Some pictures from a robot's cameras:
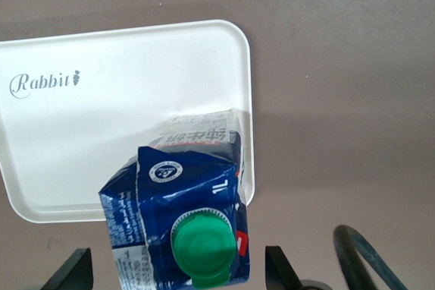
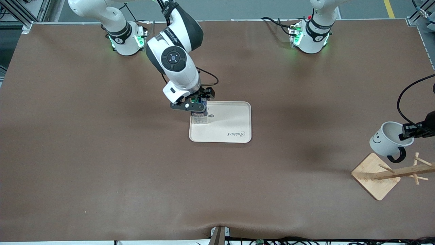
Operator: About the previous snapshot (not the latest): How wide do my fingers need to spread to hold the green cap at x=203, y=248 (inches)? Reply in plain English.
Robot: About 1.2 in, judging by the image.
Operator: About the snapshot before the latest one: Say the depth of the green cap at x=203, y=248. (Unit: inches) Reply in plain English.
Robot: Around 5.3 in.
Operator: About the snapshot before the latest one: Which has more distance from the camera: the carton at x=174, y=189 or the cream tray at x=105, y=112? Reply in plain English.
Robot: The more distant is the cream tray.
